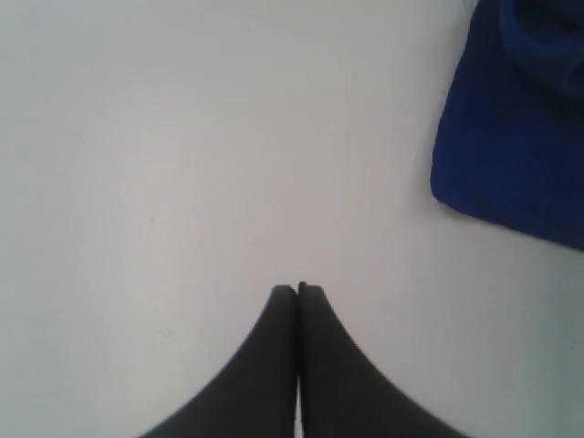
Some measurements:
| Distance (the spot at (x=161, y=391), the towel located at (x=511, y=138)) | 314 millimeters. |
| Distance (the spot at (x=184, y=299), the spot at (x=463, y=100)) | 252 millimeters. |
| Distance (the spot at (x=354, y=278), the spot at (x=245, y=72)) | 174 millimeters. |
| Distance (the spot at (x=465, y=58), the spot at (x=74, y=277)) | 331 millimeters. |
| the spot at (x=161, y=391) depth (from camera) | 328 millimeters. |
